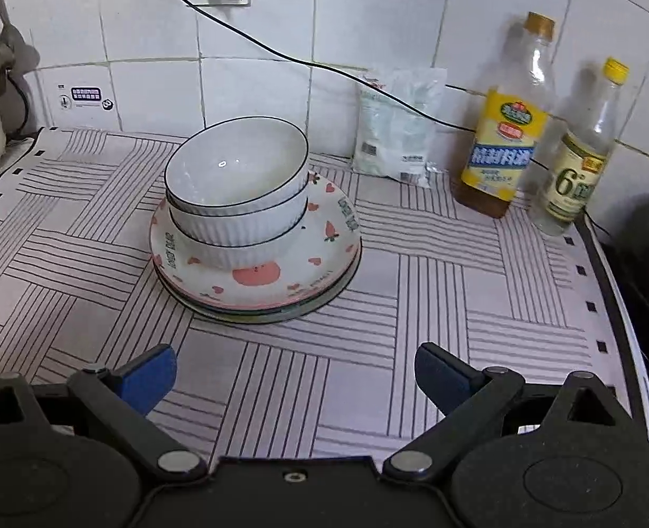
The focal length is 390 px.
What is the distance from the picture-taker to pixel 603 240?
1.784 ft

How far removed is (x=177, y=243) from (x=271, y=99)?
249mm

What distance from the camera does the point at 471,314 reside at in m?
0.372

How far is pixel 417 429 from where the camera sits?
0.953ft

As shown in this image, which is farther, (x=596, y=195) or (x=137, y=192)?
(x=596, y=195)

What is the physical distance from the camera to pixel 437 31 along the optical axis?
391mm

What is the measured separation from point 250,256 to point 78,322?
182mm

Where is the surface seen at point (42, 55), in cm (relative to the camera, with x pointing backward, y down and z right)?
(-43.9, -33.4, -44.0)

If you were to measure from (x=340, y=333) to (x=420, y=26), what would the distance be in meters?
0.354

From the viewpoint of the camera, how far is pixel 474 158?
0.438m

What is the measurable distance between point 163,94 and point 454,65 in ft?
1.305

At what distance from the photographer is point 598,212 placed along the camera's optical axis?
526 millimetres

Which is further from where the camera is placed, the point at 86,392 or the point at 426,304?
the point at 426,304

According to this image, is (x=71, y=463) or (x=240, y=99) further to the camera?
(x=240, y=99)

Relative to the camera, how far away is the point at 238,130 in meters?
0.331

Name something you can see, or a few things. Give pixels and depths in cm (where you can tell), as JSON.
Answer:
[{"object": "black charger cable", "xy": [302, 62]}, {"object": "plates", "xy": [258, 284], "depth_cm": 34.4}]

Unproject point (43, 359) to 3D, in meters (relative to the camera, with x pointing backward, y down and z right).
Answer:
(-0.289, 0.090, -0.257)

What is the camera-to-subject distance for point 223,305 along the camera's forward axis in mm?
294
